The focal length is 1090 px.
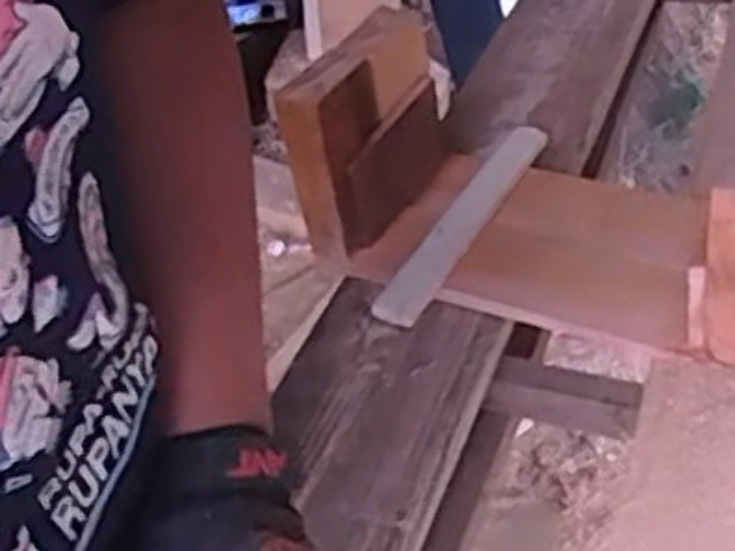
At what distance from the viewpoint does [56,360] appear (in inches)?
14.50

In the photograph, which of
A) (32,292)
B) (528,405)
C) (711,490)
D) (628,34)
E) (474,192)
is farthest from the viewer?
(628,34)

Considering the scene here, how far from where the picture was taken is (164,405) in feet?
1.534

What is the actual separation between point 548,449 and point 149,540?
1.172 m

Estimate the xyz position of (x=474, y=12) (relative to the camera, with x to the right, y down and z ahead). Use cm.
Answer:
(22.0, -53.7, 218.3)

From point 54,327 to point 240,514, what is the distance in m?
0.129

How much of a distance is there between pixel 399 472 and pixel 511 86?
53.3 cm

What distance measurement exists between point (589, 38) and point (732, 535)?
26.46 inches

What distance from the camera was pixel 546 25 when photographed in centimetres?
124.9

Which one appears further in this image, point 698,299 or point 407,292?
point 407,292

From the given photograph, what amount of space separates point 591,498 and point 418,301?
0.709 metres

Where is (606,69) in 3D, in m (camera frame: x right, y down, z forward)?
(0.262, -0.225, 1.164)

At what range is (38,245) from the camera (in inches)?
13.47

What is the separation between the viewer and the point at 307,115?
2.812 ft

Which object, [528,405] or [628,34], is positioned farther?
[628,34]

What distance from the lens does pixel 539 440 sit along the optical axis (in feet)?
5.138

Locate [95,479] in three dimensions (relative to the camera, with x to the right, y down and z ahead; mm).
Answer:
(-97, 73, 406)

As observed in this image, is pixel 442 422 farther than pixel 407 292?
No

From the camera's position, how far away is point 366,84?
36.09 inches

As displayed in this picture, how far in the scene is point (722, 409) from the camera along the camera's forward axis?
0.796 metres

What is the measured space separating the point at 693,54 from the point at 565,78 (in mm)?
1404

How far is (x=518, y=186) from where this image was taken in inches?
39.82

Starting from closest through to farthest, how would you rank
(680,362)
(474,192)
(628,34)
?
(680,362)
(474,192)
(628,34)
